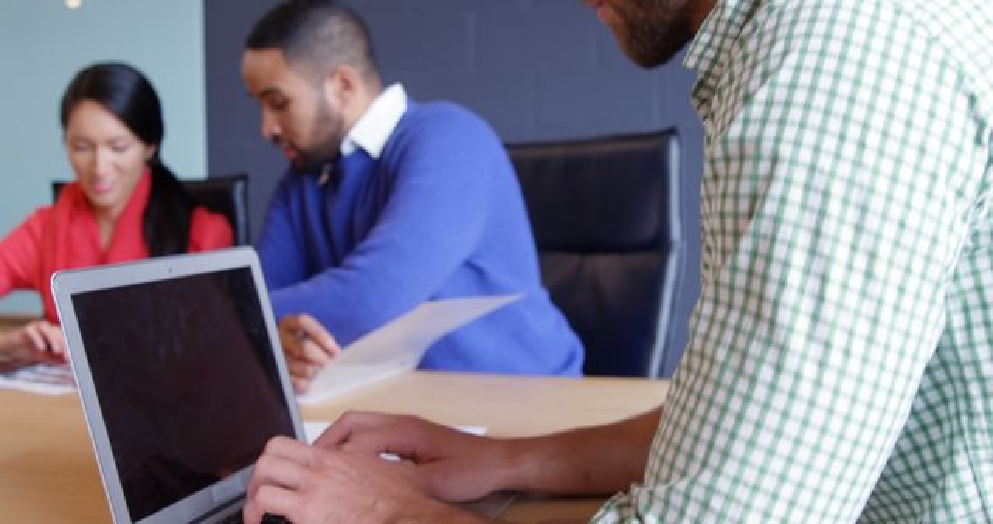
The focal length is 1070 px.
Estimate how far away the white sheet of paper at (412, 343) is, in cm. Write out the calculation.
Endpoints: (299, 402), (491, 295)
Real size ≈ 26.7 cm
Size in pixels = √((491 - 299)² + (402 - 295)²) = 220 px
Distance from the camera = focal length · real size / size in pixels = 1070 · 26.7 / 220 = 129.9 cm
